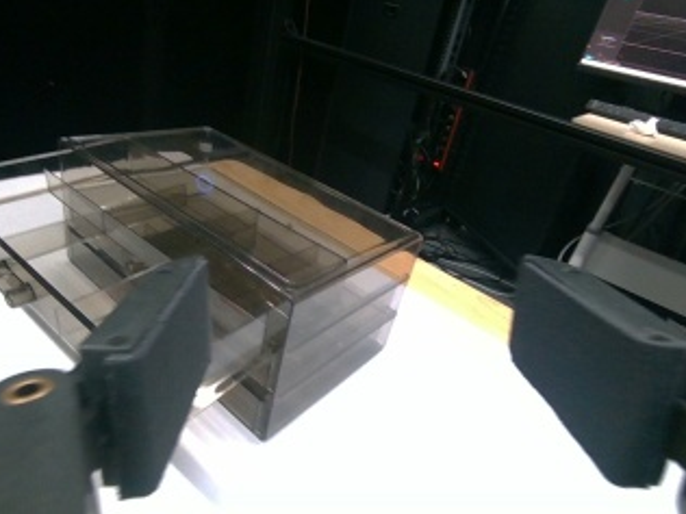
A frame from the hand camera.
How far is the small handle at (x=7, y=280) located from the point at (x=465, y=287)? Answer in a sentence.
I get 421 millimetres.
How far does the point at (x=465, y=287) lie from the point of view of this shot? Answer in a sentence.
Its depth is about 520 millimetres.
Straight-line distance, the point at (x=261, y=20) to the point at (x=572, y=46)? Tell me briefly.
Best guess: 1007 millimetres.
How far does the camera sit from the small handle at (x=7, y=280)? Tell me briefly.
About 221 millimetres.
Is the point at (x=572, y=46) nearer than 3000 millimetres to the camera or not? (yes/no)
yes
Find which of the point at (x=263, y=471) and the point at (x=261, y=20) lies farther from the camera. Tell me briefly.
The point at (x=261, y=20), I'd say.
